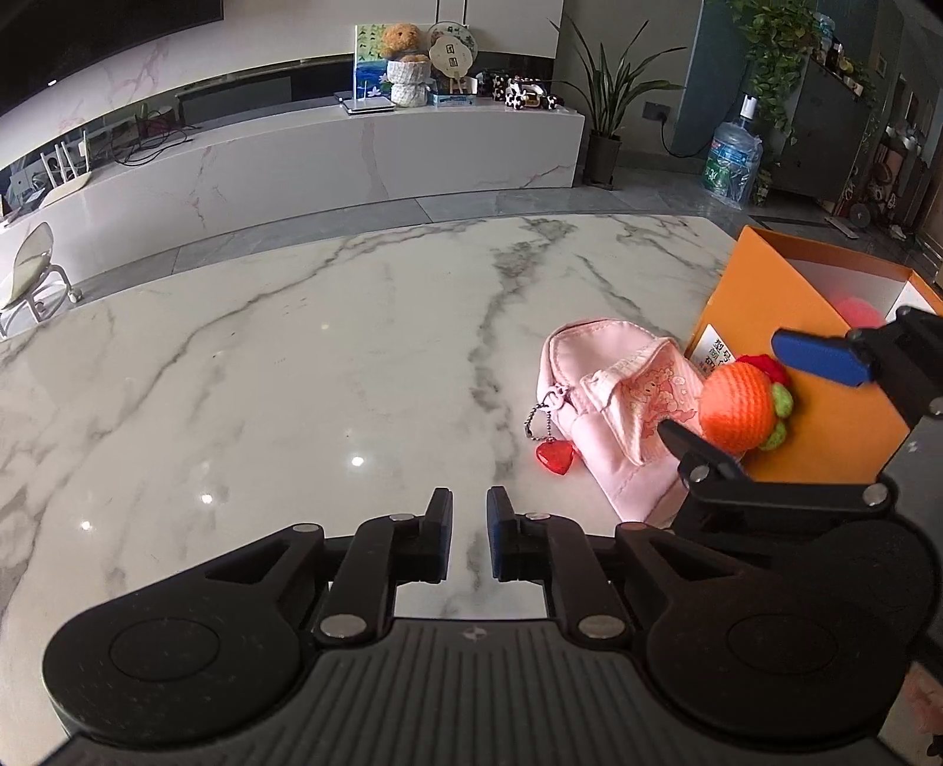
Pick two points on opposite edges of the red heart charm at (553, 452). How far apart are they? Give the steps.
Actual size ≈ 2.0 cm
Endpoints: (538, 445), (572, 462)
Size in pixels = √((572 − 538)² + (462 − 445)²) = 38 px
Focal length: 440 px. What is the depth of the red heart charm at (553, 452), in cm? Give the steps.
Depth = focal length × actual size ÷ size in pixels = 440 × 2.0 ÷ 38 = 23.2 cm
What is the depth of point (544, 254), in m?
0.38
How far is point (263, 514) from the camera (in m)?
0.20
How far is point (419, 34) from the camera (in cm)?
108.9
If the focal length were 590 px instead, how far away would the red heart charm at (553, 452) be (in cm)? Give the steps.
Depth = focal length × actual size ÷ size in pixels = 590 × 2.0 ÷ 38 = 31.1 cm
